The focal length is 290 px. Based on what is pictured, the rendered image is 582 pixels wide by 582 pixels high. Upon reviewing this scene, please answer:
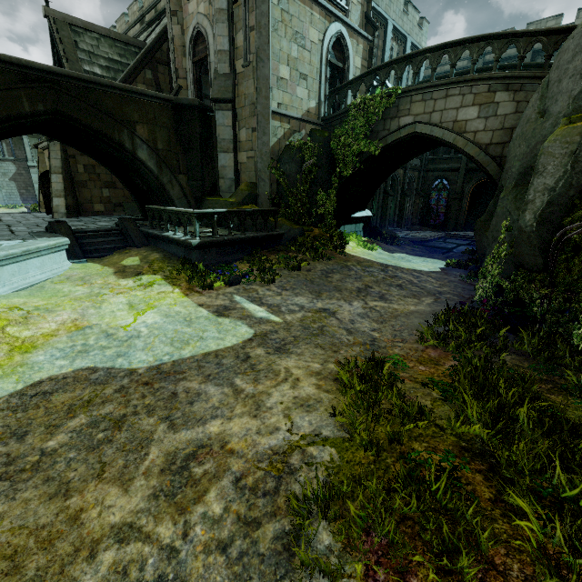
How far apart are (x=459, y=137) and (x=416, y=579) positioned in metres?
12.4

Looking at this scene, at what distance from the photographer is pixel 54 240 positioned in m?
8.78

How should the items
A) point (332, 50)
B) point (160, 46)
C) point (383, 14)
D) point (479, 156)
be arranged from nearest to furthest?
1. point (479, 156)
2. point (332, 50)
3. point (160, 46)
4. point (383, 14)

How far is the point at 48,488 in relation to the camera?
9.83 feet

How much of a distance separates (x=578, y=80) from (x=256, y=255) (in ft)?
31.2

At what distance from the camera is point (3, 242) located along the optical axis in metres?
8.50

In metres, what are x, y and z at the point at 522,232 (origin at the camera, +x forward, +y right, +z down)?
(6.52, 5.18, -1.31)

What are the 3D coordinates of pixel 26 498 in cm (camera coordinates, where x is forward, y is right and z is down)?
(288, -262, 206)

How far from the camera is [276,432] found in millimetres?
3598

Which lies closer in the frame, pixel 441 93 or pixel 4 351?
pixel 4 351

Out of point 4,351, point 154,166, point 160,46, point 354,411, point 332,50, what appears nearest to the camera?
point 354,411

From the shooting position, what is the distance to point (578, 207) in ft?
19.0

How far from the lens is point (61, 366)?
474cm

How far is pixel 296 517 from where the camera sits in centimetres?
255

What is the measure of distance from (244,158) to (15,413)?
1288 centimetres

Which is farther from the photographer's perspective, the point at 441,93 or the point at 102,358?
the point at 441,93

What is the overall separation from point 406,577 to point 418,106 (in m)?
13.6

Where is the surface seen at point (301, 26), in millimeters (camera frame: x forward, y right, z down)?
(12156, 437, -11036)

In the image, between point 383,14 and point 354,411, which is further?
point 383,14

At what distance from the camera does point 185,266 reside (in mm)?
9219

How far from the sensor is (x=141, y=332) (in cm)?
596

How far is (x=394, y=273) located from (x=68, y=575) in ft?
34.5

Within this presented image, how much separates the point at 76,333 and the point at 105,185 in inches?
588
